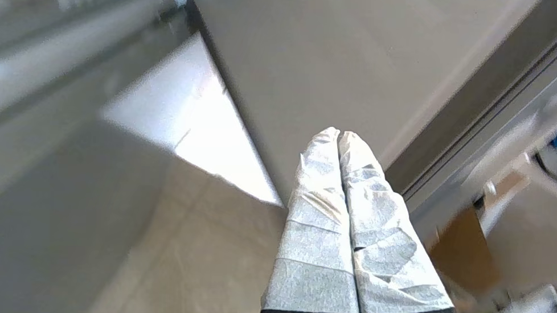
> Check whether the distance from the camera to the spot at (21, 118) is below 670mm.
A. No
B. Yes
B. Yes
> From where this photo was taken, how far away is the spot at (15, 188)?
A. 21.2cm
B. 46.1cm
B. 46.1cm
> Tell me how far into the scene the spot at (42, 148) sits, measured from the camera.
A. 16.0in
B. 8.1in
A. 16.0in
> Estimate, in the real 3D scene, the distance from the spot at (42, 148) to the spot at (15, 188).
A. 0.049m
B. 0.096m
B. 0.096m
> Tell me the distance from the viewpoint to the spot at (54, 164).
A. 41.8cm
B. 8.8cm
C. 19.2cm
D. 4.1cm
A. 41.8cm
